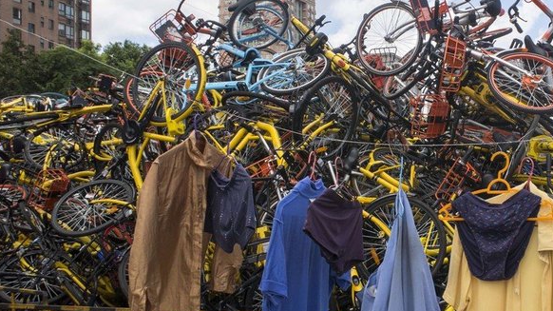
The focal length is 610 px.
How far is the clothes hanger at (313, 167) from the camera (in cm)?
469.1
